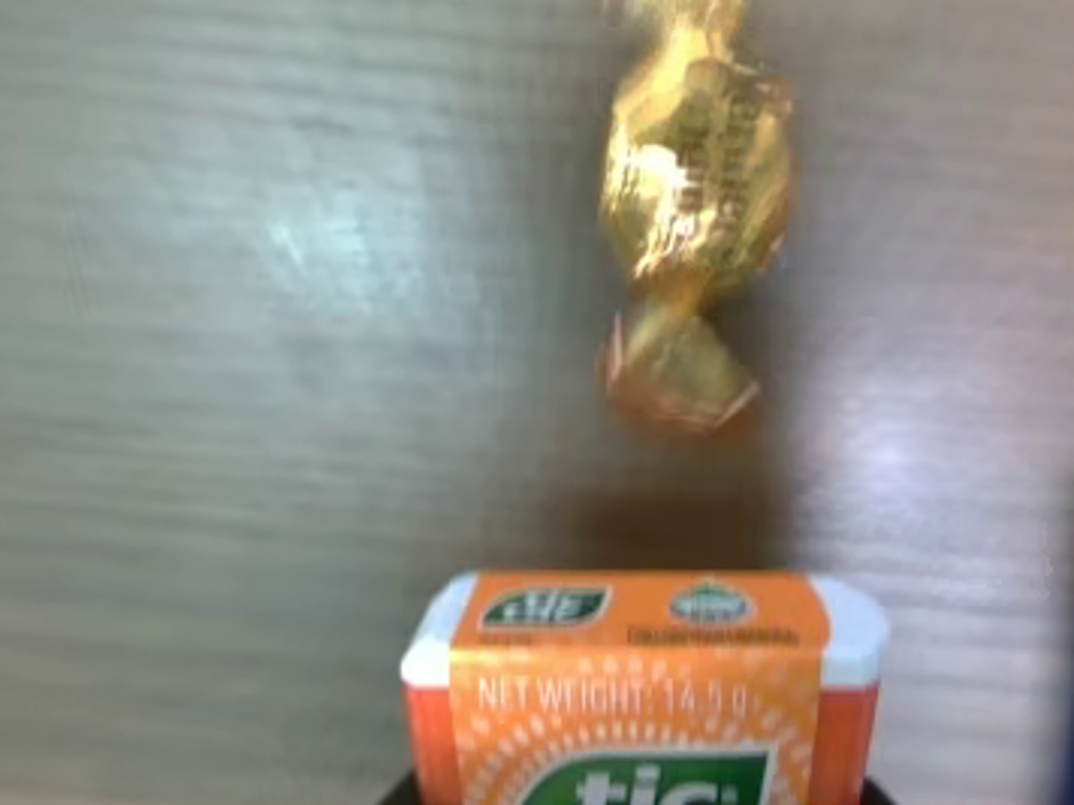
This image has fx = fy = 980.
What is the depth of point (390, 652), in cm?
11.8
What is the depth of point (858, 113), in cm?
10.4
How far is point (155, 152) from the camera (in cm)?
10.4
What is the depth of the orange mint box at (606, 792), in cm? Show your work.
Real size ≈ 3.1 cm
Endpoints: (426, 792), (858, 792)
Apparent size = 858 − 426 = 432 px
Depth = focal length × real size ÷ apparent size = 980 × 3.1 ÷ 432 = 7.0 cm
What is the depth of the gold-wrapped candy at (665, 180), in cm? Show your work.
Real size ≈ 1.8 cm
Endpoints: (600, 181), (787, 179)
Apparent size = √((787 − 600)² + (181 − 179)²) = 187 px
Depth = focal length × real size ÷ apparent size = 980 × 1.8 ÷ 187 = 9.4 cm
